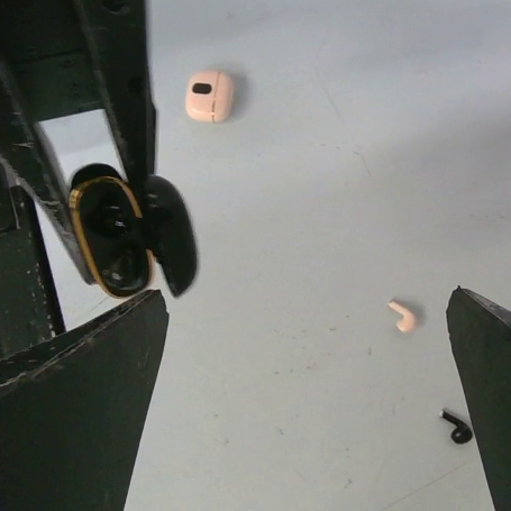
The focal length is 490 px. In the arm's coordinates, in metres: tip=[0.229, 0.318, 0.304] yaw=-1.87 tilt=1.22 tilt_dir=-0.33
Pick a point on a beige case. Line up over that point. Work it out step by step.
Beige case: pixel (210, 92)
Where the gripper would land: (281, 370)
Error right in the picture ≈ -0.073 m
Error up in the picture ≈ 0.257 m
Picture right, in the arm's axes = (cos(yaw), sin(yaw)) = (cos(-1.87), sin(-1.87)) = (-0.295, -0.956)
Picture up, in the arm's axes = (-sin(yaw), cos(yaw)) = (0.956, -0.295)
Move = error right × picture right + error up × picture up = -0.073 × (-0.295, -0.956) + 0.257 × (0.956, -0.295) = (0.267, -0.006) m
Goal = tip + move = (0.229, 0.318) + (0.267, -0.006) = (0.496, 0.312) m
Distance to move = √(0.267² + (-0.006)²) = 0.267 m
Lined up before moving (within 0.02 m)? 0.267 ≥ 0.02, so no
